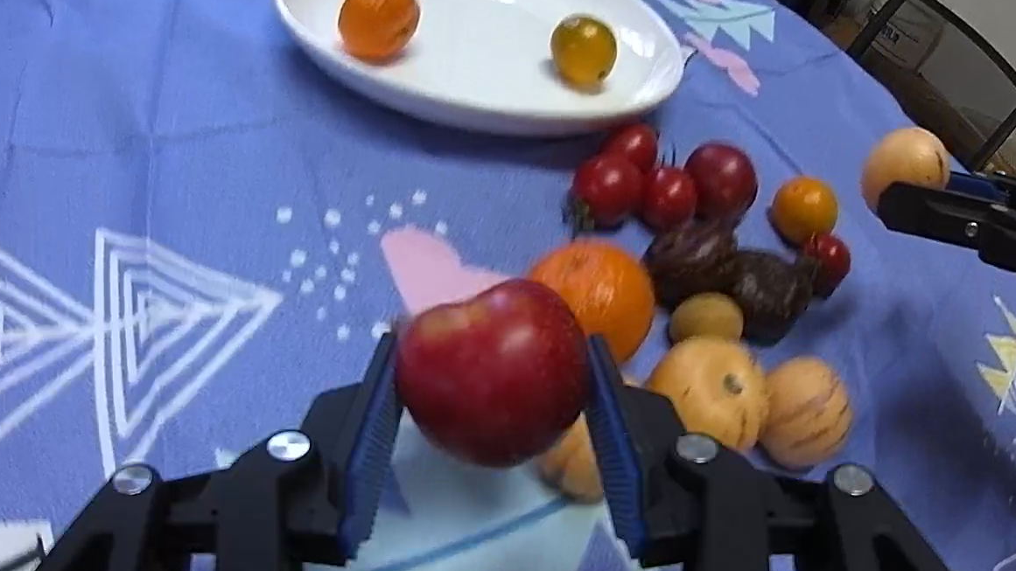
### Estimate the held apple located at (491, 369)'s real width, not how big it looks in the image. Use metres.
0.038

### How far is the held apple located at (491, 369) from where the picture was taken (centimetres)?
9.7

